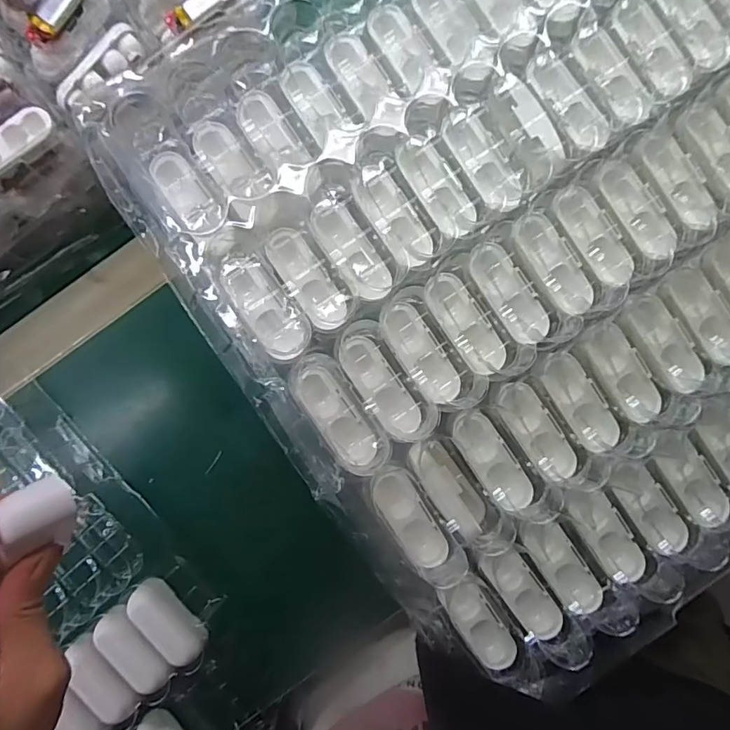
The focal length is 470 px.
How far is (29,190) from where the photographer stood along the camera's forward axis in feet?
1.020

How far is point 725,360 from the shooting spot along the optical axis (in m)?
0.285

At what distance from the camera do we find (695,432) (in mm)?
283

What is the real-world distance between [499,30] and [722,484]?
0.982 ft

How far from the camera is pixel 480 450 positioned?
0.915 feet

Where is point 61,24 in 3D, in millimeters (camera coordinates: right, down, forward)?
(-178, -198, 291)

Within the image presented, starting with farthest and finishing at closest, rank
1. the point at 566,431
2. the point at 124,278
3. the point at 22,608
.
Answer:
the point at 124,278
the point at 566,431
the point at 22,608

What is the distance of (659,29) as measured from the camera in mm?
296

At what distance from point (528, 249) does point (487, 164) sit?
0.055 metres

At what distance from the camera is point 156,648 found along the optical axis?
0.314m

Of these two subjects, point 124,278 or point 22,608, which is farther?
point 124,278

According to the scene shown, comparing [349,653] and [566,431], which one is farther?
[349,653]

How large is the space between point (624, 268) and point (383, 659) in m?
0.334

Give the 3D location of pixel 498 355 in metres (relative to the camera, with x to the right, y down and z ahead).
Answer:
(0.079, -0.005, 0.279)

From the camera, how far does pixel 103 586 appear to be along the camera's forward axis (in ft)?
1.096

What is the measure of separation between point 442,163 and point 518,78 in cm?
6.5

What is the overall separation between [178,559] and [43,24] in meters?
0.350

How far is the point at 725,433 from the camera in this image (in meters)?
0.283

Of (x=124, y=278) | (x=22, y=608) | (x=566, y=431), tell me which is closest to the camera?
(x=22, y=608)

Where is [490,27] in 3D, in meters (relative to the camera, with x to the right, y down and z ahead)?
(0.074, -0.196, 0.288)

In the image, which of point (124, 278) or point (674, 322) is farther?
point (124, 278)

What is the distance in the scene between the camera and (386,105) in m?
0.284

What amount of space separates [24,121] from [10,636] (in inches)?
10.82
